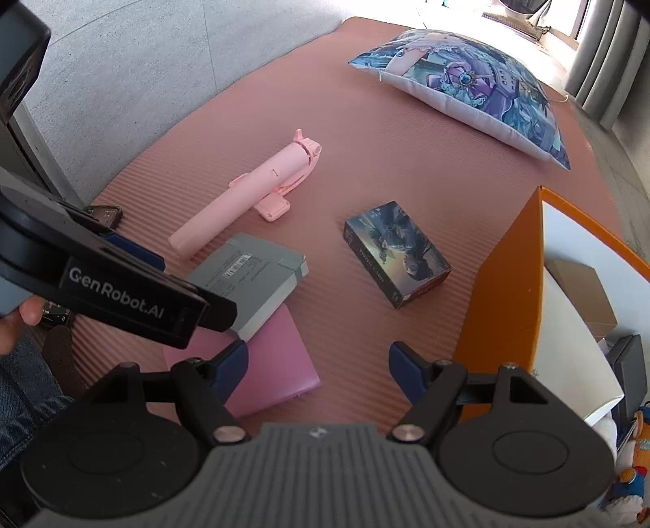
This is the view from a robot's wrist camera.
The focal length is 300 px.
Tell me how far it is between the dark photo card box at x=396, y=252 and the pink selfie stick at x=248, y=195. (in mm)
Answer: ~140 millimetres.
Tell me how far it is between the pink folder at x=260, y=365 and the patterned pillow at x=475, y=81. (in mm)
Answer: ~434 millimetres.
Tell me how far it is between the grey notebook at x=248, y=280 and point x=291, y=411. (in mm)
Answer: ~102 millimetres.
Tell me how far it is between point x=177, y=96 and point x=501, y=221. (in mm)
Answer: ~480 millimetres.
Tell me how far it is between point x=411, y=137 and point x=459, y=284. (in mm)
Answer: ~228 millimetres.
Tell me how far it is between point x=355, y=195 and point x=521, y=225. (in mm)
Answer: ~175 millimetres.
